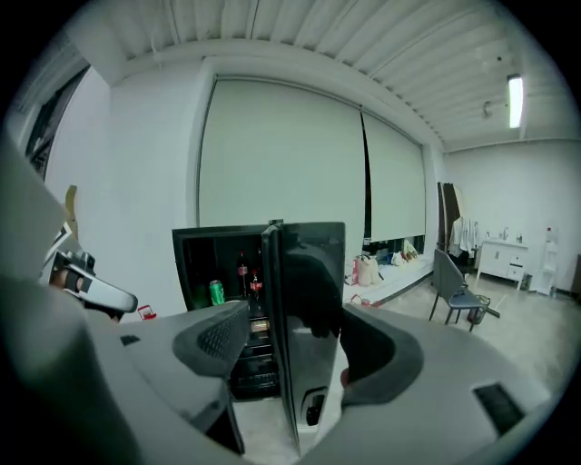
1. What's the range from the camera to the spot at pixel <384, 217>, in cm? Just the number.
155.1
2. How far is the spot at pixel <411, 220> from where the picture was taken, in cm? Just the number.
178.4
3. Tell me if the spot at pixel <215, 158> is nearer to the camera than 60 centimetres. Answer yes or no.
no
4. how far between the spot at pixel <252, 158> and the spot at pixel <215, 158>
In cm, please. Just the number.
30.1
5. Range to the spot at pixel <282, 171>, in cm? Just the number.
111.5
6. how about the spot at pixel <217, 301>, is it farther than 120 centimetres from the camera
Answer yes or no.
no
